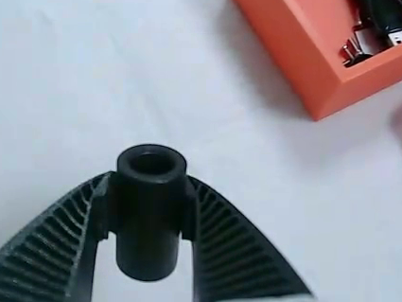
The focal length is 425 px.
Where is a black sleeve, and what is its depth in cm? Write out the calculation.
Position in the image: (148, 238)
Opposite edges: (152, 144), (152, 281)
Span in the image = 281 - 144 = 137 px
Actual span ~ 4.4 cm
Depth = focal length * actual span / span in the image = 425 * 4.4 / 137 = 13.6 cm
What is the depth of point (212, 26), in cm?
26.2
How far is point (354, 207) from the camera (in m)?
0.216
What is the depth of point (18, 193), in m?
0.238
